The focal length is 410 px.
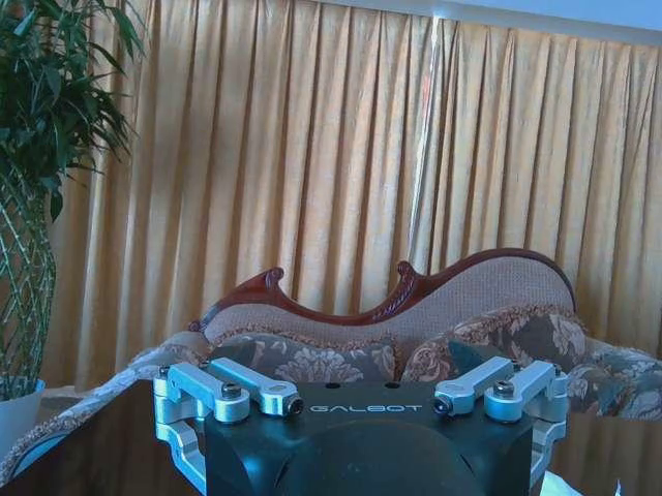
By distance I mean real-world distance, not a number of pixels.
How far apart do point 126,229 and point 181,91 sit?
814mm

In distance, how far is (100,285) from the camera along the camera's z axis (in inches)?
86.76

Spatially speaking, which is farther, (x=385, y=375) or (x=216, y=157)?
(x=216, y=157)

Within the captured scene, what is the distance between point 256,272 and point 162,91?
1110 millimetres

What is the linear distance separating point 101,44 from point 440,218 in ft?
6.83

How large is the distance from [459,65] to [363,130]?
27.08 inches

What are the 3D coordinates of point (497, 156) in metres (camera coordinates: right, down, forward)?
(0.967, -0.570, 2.378)

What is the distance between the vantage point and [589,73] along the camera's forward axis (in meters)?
2.39

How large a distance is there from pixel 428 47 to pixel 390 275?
1.31 meters

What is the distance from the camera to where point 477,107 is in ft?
7.73

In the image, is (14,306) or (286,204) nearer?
(14,306)

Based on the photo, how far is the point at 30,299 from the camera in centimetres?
157.4

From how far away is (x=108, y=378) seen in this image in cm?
220.8

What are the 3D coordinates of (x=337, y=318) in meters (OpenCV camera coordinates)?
(0.024, 0.282, 1.766)

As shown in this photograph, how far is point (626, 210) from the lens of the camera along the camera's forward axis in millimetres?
2433

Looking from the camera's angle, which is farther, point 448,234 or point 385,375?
point 448,234

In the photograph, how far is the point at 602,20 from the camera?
81.44 inches

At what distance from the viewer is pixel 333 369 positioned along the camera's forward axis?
1.50 m

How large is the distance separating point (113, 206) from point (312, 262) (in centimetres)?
113.6

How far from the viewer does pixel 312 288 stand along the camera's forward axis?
228.7 cm

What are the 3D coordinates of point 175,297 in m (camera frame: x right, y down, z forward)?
(-0.882, 0.245, 2.288)
